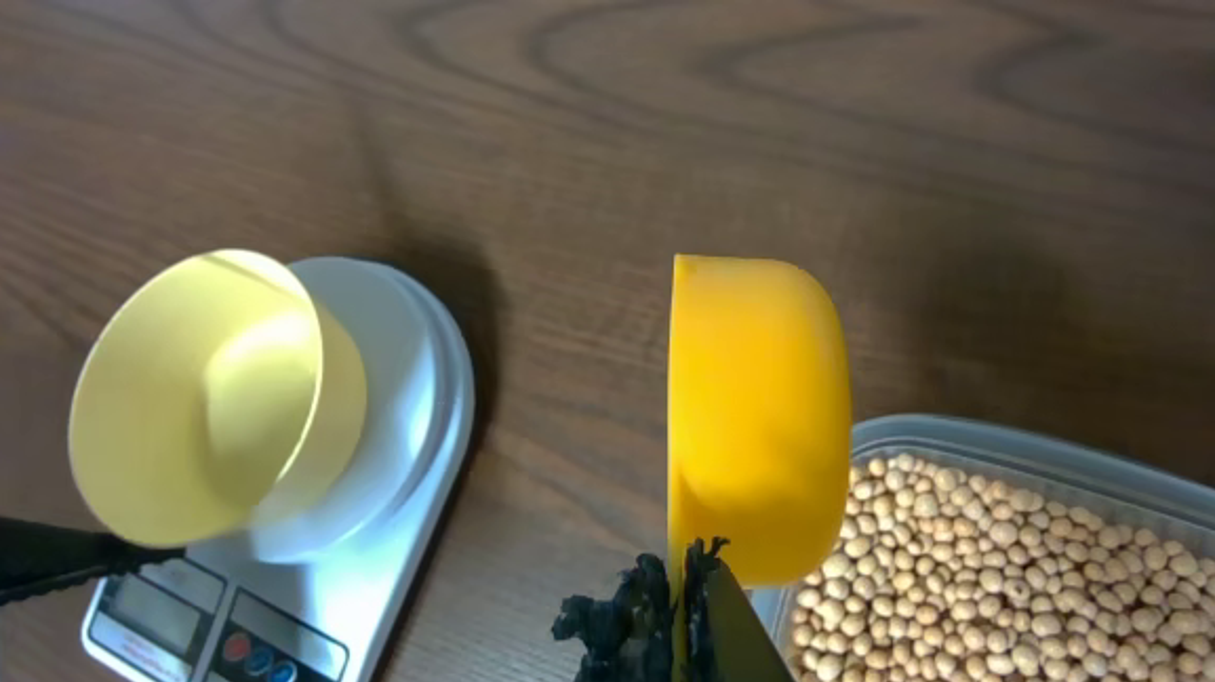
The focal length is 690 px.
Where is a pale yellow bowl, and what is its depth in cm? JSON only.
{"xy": [215, 413], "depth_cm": 31.2}
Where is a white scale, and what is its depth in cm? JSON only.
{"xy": [245, 630], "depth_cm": 30.1}
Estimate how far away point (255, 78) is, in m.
0.42
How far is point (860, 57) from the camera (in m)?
0.33
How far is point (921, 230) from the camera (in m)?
0.30
